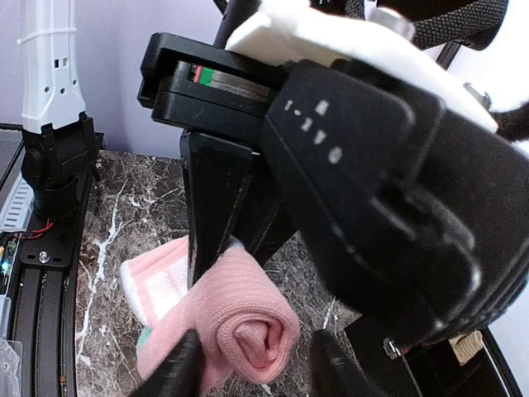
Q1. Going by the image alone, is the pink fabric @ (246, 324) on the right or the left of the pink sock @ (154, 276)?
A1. right

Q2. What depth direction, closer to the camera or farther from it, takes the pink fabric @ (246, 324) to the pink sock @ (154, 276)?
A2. farther

